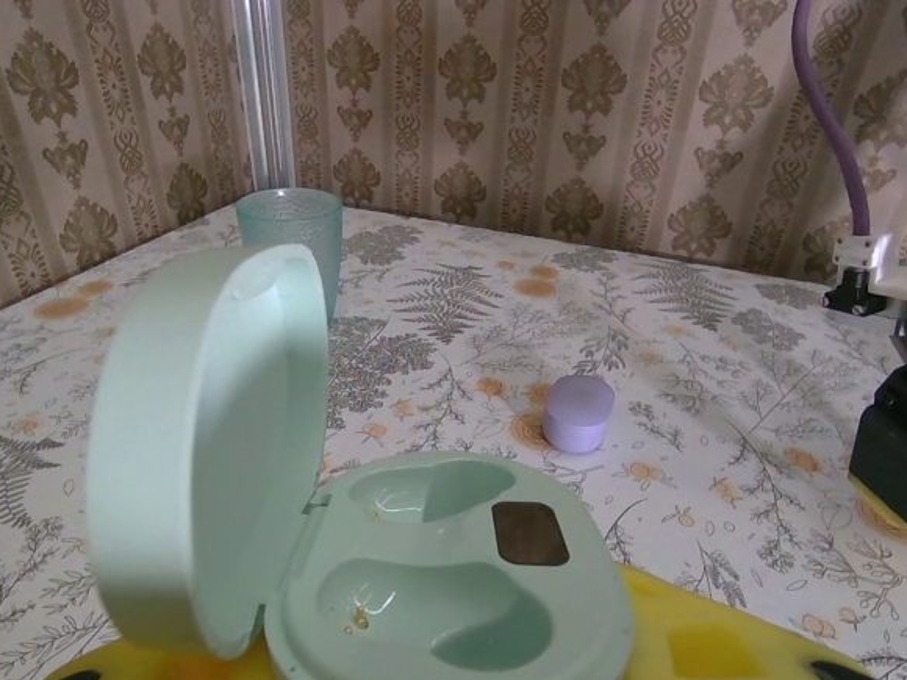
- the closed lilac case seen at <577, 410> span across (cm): 3.8
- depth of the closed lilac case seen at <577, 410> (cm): 36.8
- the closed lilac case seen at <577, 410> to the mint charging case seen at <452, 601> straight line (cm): 31.1
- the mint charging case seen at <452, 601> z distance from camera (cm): 6.9
